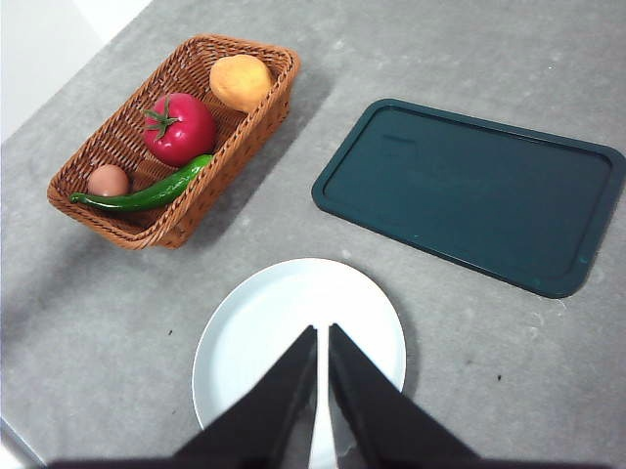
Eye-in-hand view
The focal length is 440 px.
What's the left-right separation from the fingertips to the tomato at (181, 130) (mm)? left by 154 millimeters
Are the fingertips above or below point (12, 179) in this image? below
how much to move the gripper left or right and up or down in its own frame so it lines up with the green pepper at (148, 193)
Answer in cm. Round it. left by 19 centimeters, down by 6 centimeters
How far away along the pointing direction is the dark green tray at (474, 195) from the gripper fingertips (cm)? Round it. 30 centimeters
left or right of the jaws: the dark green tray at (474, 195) right
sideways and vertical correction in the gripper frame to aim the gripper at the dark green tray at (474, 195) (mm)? right by 147 millimeters, down by 48 millimeters
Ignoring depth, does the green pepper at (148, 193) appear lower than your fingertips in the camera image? no
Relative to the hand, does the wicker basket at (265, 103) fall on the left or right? left
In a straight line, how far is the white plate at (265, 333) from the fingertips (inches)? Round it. 11 inches
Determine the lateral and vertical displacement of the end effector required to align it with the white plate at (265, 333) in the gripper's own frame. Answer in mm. left by 51 millimeters, down by 158 millimeters
